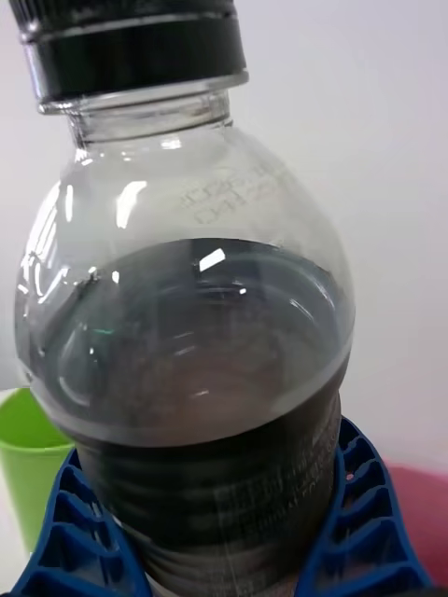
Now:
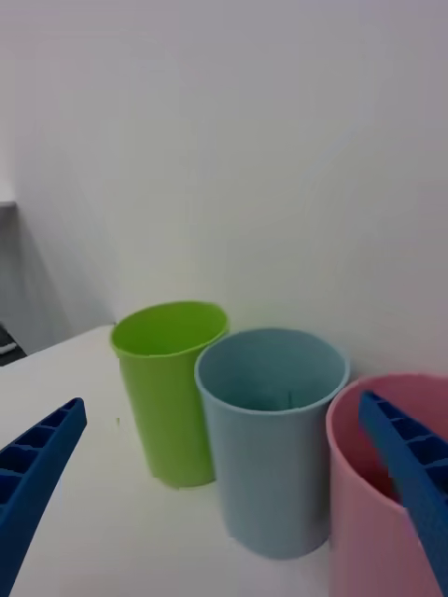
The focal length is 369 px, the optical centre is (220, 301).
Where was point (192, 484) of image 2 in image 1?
out of view
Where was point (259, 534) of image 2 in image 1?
out of view
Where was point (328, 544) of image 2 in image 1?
out of view
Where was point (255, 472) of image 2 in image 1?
out of view
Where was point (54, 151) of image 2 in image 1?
out of view
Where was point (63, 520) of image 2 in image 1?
out of view
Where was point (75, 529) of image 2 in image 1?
out of view
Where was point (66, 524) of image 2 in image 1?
out of view
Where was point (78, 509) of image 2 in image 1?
out of view
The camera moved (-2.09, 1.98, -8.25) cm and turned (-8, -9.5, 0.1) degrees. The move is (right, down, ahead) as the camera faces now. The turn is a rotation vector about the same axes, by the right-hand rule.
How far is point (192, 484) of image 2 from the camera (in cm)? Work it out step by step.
Same point in image 1: out of view, so can't triangulate
Depth ≈ 51.4 cm
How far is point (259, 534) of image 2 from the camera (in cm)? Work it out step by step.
Same point in image 1: out of view, so can't triangulate
Depth ≈ 40.7 cm
